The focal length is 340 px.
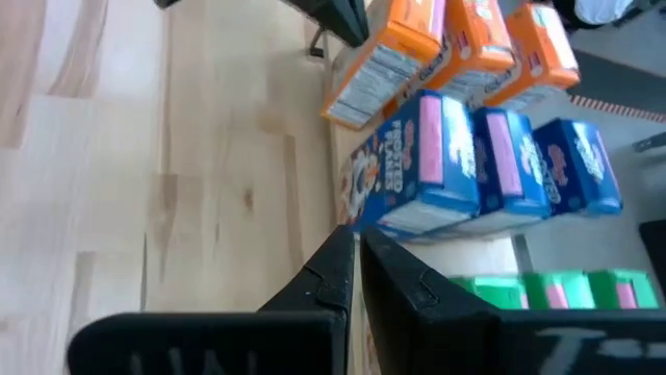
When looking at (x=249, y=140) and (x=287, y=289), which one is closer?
(x=287, y=289)

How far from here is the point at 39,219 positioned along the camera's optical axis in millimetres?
245

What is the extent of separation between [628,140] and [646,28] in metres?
1.447

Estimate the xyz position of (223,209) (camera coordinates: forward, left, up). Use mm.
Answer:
(297, 95, -21)

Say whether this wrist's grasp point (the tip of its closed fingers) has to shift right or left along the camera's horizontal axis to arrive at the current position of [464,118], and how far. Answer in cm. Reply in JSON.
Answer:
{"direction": "right", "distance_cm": 6.9}

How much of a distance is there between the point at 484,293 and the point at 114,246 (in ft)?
0.849

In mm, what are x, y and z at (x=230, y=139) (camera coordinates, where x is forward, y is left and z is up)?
(321, 96, 44)

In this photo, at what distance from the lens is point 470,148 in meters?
0.195

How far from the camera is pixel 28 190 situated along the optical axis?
0.248 metres

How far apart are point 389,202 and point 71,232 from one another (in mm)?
234

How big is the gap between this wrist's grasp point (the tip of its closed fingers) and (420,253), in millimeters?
217

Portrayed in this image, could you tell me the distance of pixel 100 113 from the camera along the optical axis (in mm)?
284

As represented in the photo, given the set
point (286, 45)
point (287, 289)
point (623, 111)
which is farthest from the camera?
point (623, 111)

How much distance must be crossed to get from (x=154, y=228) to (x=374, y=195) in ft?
0.587

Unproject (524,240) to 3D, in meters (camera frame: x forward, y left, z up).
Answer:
(1.535, -0.881, -0.248)

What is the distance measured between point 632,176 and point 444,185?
255.1cm

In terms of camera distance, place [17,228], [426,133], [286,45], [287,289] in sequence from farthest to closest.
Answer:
1. [286,45]
2. [17,228]
3. [426,133]
4. [287,289]

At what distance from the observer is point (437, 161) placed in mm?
184

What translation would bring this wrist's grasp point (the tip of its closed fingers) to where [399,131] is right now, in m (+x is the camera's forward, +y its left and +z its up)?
(0.103, -0.032, 0.052)

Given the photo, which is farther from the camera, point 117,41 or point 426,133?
point 117,41

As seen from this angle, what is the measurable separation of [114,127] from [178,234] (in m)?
0.107

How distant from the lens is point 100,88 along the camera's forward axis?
290 millimetres

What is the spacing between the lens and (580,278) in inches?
7.80

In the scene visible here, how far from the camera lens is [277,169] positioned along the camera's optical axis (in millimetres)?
329

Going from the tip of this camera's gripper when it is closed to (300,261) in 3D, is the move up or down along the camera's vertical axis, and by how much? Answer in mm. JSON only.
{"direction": "down", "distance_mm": 51}

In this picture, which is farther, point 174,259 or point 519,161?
point 174,259

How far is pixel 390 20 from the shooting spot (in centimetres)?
21.1
